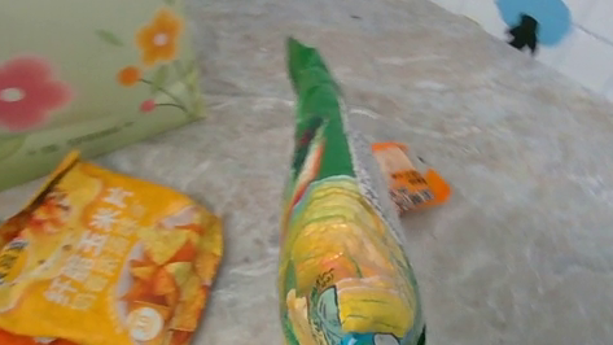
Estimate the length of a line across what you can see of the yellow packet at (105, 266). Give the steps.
Physical span ≈ 13.4 cm
Edge pixels: (1, 227), (203, 303)
Span in pixels = √((203 − 1)² + (303 − 227)²) = 216 px
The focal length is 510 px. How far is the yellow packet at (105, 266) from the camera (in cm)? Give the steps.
Depth = focal length × physical span / span in pixels = 510 × 13.4 / 216 = 31.6 cm
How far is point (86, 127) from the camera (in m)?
0.372
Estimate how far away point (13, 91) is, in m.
0.316
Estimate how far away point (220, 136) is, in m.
0.439
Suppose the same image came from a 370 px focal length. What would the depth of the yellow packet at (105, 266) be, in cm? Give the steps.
Depth = focal length × physical span / span in pixels = 370 × 13.4 / 216 = 23.0 cm
